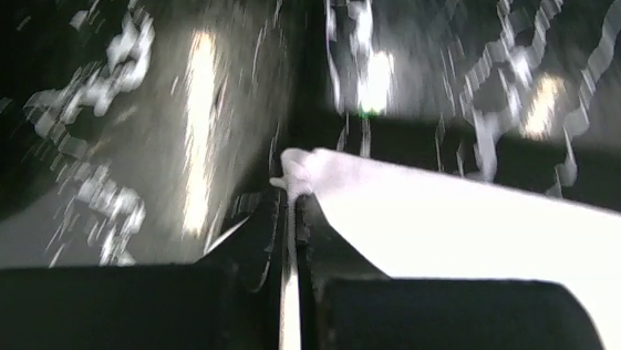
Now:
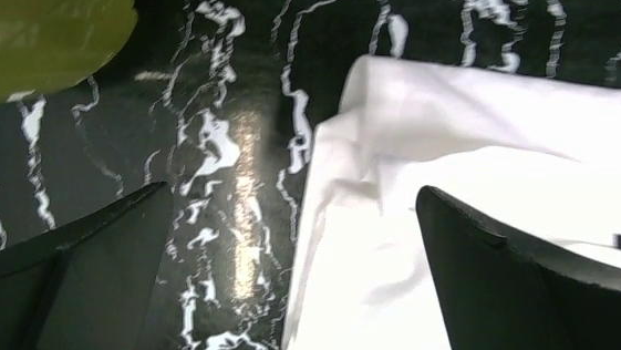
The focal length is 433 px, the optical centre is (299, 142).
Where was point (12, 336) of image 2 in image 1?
on the gripper
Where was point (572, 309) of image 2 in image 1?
on the gripper
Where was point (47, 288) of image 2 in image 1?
on the gripper
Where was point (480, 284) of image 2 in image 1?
on the gripper
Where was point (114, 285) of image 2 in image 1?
on the gripper
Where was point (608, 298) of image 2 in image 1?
on the gripper
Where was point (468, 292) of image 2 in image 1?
on the gripper
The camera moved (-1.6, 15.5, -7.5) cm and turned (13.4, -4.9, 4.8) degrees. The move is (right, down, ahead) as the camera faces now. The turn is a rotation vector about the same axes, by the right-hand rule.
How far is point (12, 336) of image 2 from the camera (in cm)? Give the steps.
Same point in image 1: it moves with the camera, so can't triangulate
Estimated depth ≈ 6.8 cm
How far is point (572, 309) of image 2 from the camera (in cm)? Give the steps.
Same point in image 1: it moves with the camera, so can't triangulate
Estimated depth ≈ 6.7 cm
